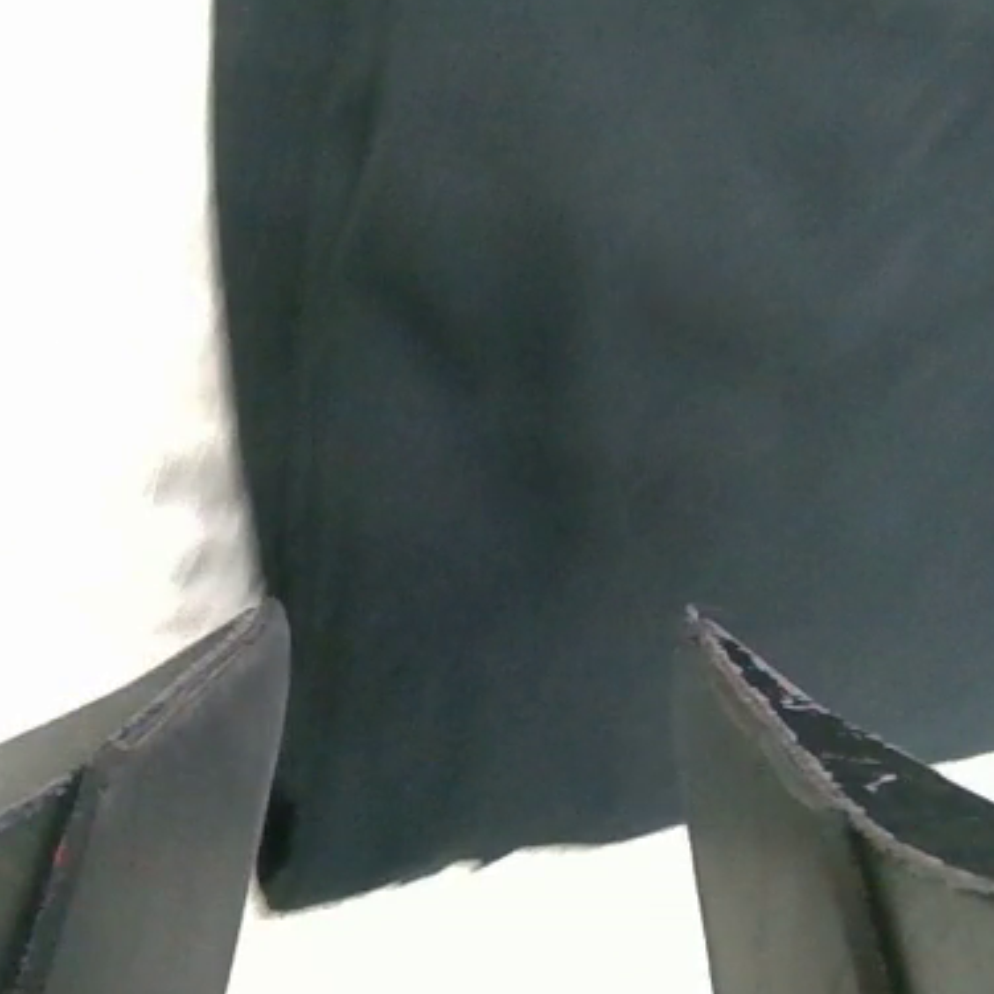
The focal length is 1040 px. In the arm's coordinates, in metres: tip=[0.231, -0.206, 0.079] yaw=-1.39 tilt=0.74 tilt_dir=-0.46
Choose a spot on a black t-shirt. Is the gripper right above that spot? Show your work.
Black t-shirt: pixel (762, 249)
Spot straight below the gripper: (323, 505)
Error right in the image ≈ 0.105 m
Error up in the image ≈ 0.049 m
Image right, in the arm's axes = (cos(yaw), sin(yaw)) = (cos(-1.39), sin(-1.39)) = (0.180, -0.984)
Image up, in the arm's axes = (-sin(yaw), cos(yaw)) = (0.984, 0.180)
Move = error right × image right + error up × image up = 0.105 × (0.180, -0.984) + 0.049 × (0.984, 0.180) = (0.067, -0.095) m
Goal = tip + move = (0.231, -0.206) + (0.067, -0.095) = (0.298, -0.301) m
Distance to move = √(0.067² + (-0.095)²) = 0.116 m
Lined up (within 0.02 m)? 0.116 ≥ 0.02, so no
